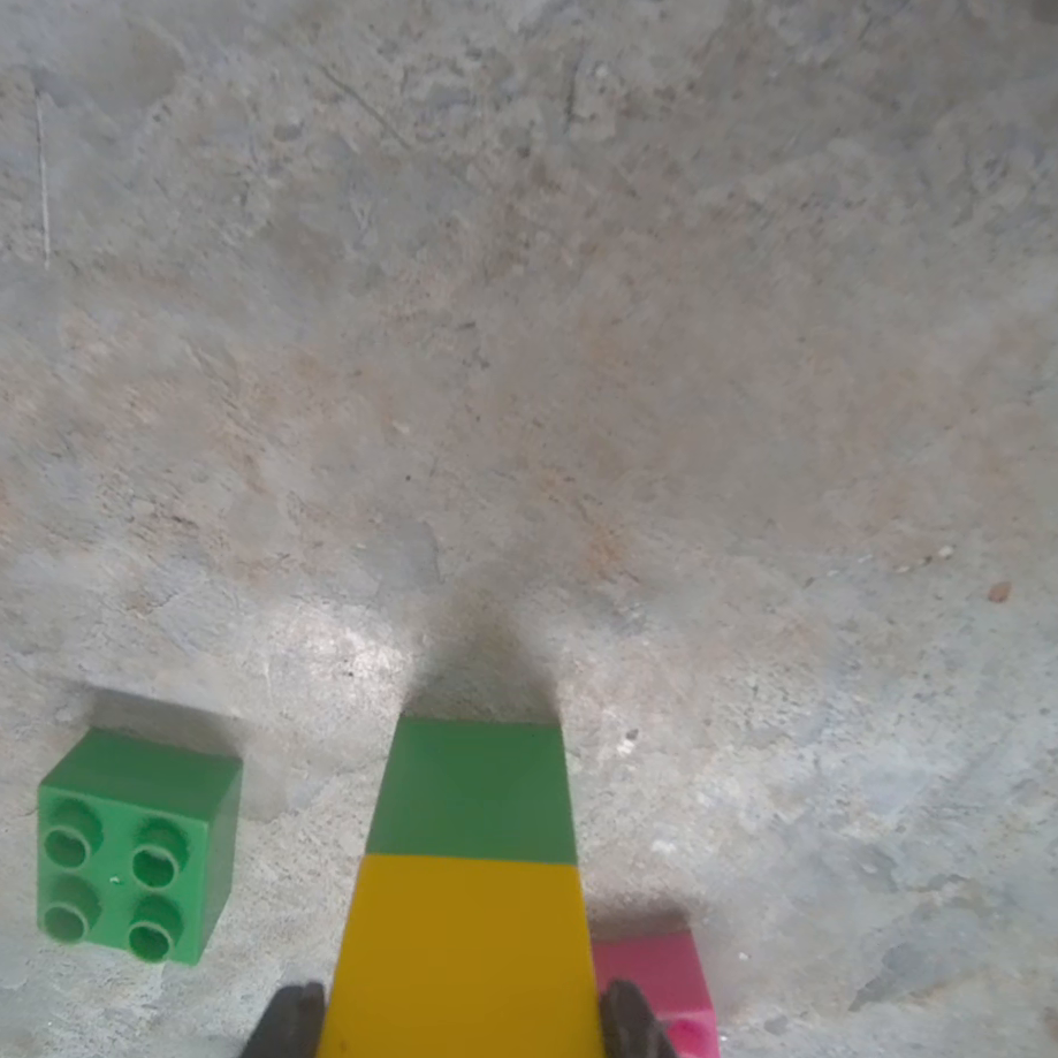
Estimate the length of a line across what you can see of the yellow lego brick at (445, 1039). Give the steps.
True size: about 2.8 cm
Opposite edges: (321, 1039), (601, 1039)
Size in pixels = 601 - 321 = 280 px
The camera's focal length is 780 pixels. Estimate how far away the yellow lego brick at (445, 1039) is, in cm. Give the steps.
Distance = focal length * true size / size in pixels = 780 * 2.8 / 280 = 7.8 cm
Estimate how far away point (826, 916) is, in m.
0.15
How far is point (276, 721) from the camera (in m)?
0.15
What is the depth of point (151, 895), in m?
0.14
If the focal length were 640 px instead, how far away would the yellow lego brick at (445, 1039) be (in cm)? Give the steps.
Distance = focal length * true size / size in pixels = 640 * 2.8 / 280 = 6.4 cm
